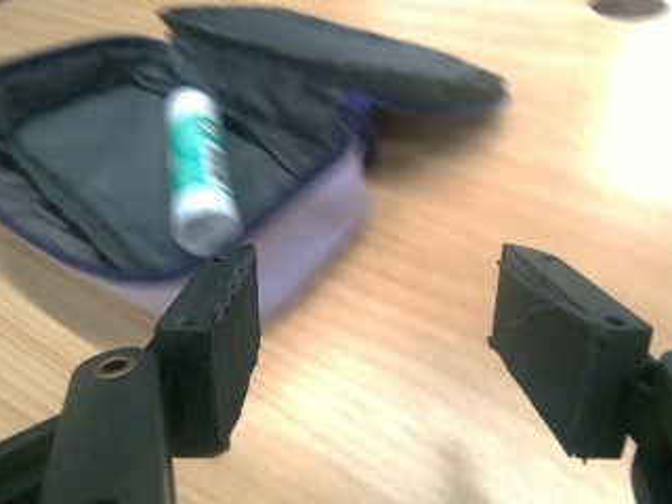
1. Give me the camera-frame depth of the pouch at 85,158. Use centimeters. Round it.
24 centimeters or so.
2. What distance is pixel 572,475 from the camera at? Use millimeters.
I'd estimate 130 millimeters.
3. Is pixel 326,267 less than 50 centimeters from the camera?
Yes
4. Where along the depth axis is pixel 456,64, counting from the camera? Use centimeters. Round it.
Around 23 centimeters.
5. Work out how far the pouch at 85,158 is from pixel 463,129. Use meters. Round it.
Looks like 0.20 meters.
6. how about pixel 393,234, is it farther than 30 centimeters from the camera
No
